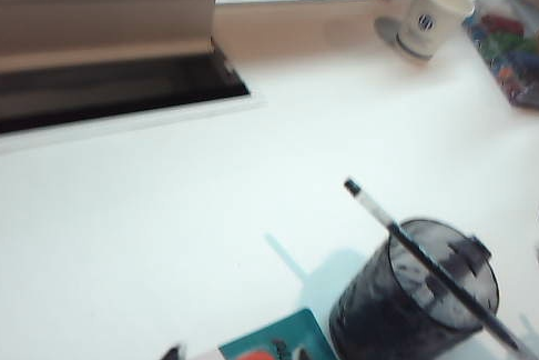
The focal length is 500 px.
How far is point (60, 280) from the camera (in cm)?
32.7
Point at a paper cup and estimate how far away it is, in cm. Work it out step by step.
Position in the image: (440, 5)
Endpoints: (410, 8), (453, 30)
Span in the image = √((453 - 410)² + (30 - 8)²) = 48 px
Real span ≈ 5.9 cm
Distance from the camera = focal length × real span / span in the image = 500 × 5.9 / 48 = 61.5 cm
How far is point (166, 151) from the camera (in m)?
0.423
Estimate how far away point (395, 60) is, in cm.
64.1
